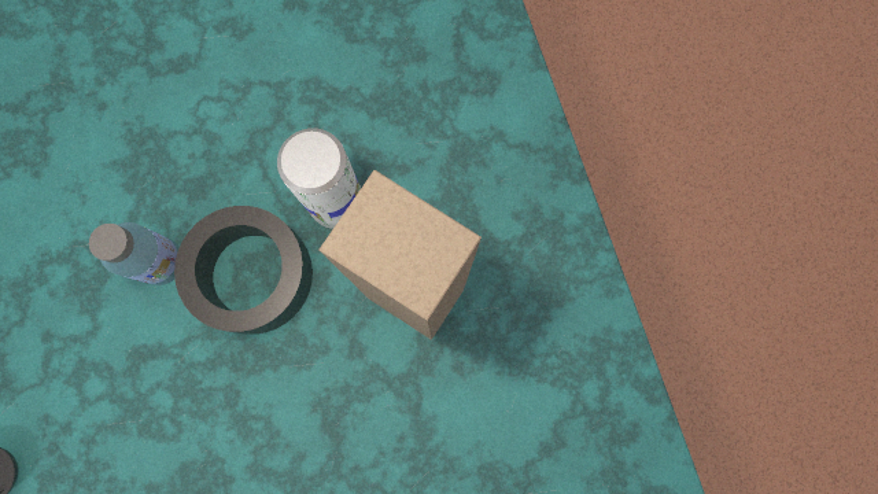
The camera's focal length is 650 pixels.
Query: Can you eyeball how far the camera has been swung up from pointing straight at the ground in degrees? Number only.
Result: 10
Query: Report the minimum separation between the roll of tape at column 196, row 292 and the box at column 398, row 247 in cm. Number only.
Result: 5.5
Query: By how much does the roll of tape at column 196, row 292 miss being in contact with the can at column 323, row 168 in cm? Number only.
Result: 2.2
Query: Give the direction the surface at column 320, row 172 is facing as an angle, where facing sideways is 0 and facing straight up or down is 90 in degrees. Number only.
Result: 90
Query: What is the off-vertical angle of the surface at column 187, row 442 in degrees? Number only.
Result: 90
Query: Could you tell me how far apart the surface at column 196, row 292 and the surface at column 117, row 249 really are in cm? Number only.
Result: 7.5
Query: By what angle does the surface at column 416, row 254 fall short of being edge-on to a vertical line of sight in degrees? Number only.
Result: 90
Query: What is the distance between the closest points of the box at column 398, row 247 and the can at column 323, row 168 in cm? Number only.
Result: 5.0
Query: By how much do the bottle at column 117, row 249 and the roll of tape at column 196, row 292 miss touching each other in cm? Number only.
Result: 1.2
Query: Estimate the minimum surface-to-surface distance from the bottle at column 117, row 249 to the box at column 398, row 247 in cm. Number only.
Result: 17.7
